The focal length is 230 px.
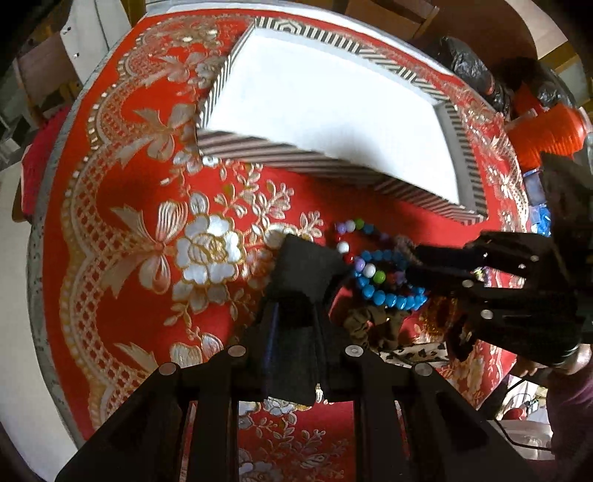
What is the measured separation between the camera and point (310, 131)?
0.192 meters

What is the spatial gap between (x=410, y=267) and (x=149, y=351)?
7.78 inches

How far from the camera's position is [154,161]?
0.149 m

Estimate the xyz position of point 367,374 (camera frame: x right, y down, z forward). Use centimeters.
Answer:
(2.3, 4.1, 6.4)

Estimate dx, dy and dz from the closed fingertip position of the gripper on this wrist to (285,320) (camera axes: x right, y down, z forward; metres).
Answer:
(-0.007, 0.008, 0.002)

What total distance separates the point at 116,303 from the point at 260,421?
0.139 m

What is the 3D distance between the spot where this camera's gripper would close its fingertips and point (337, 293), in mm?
40

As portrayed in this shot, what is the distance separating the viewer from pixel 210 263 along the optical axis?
151mm

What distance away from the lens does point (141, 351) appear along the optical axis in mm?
123

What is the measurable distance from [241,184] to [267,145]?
0.039 meters

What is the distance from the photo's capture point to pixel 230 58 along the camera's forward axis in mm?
148

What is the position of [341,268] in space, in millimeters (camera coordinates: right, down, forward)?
(32, 14, 160)

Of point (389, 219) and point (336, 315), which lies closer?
point (336, 315)

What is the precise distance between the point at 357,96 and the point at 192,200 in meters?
0.223

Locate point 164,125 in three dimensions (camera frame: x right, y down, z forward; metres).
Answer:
(-0.118, -0.109, 0.155)

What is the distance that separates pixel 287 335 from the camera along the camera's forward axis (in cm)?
13.1

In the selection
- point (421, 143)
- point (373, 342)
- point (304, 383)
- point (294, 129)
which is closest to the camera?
point (304, 383)

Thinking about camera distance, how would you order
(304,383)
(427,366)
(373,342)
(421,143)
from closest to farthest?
(427,366) < (304,383) < (373,342) < (421,143)

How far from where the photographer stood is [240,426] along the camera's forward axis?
0.434 feet

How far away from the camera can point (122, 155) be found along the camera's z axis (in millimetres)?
140

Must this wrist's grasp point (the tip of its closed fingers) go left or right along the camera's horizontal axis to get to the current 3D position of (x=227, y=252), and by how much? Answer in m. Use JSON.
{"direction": "left", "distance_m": 0.049}

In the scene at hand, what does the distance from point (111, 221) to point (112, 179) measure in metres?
0.038

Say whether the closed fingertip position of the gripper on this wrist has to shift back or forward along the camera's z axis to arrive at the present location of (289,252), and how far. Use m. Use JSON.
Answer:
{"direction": "forward", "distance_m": 0.019}

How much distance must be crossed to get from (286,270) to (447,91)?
567 mm

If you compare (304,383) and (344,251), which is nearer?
(304,383)

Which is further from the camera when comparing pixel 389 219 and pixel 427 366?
pixel 389 219

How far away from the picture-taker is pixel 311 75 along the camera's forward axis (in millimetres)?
211
